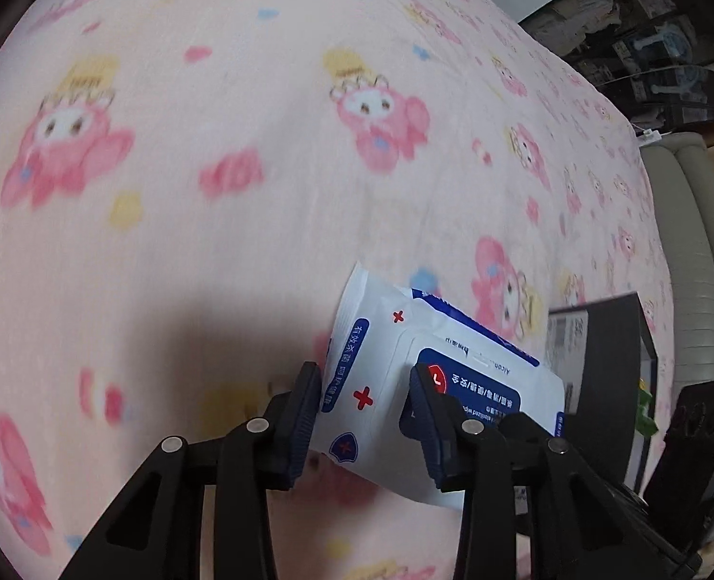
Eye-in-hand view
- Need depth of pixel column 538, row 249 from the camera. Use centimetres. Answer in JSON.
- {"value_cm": 22.6}
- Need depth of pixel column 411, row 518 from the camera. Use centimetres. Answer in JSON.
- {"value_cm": 13.2}
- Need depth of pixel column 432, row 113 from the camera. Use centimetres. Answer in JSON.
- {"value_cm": 18.1}
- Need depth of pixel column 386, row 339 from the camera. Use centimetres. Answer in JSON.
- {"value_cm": 11.6}
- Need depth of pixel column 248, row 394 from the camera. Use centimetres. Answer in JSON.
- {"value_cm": 10.4}
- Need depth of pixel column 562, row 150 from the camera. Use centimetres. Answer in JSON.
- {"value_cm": 33.7}
